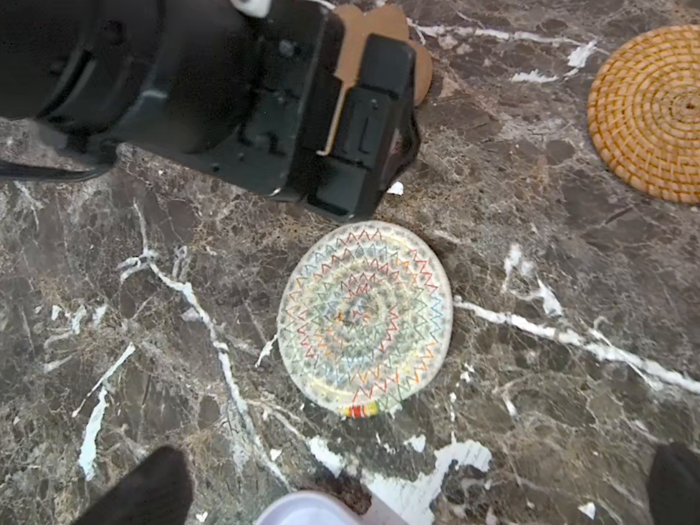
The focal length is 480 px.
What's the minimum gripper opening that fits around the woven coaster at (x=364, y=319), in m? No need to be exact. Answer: Around 0.11 m.
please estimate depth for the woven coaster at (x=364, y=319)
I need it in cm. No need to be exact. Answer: Around 28 cm.
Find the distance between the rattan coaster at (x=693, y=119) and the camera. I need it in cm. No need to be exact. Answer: Around 27 cm.
